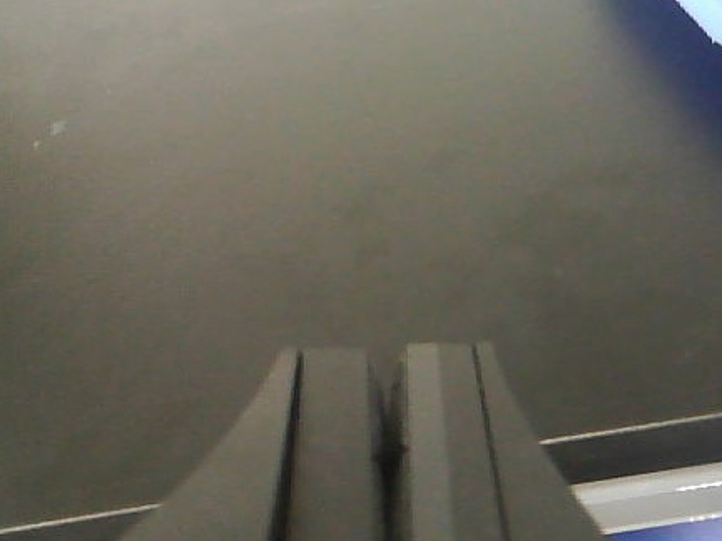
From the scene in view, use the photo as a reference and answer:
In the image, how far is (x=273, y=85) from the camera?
44.1 centimetres

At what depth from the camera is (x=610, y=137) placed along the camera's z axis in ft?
1.143

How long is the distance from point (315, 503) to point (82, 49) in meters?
0.500

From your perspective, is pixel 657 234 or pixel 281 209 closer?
pixel 657 234

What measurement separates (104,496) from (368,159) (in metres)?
0.179

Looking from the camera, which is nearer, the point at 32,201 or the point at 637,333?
the point at 637,333

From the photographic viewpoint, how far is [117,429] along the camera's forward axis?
28.8 cm

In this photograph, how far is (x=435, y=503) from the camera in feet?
0.276

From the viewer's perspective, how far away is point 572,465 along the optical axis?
0.254m

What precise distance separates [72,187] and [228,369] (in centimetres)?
16.1

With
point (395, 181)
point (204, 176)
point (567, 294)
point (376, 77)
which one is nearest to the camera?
point (567, 294)

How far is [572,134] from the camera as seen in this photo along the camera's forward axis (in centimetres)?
35.5

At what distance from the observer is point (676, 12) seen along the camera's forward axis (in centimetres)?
41.2

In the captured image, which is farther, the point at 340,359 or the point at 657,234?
the point at 657,234

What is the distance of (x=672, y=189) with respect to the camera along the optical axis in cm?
31.6

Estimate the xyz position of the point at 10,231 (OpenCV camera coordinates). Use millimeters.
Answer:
(-161, -19, 389)

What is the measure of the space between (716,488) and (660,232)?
0.093 meters

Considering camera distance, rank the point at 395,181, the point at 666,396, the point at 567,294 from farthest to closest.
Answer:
the point at 395,181, the point at 567,294, the point at 666,396

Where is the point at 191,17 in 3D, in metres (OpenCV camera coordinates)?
(-0.110, -0.165, 0.531)

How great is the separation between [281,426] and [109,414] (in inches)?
8.41

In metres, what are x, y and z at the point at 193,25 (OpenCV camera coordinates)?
(-0.107, -0.156, 0.521)

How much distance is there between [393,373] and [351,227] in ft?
0.267

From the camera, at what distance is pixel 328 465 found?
93mm
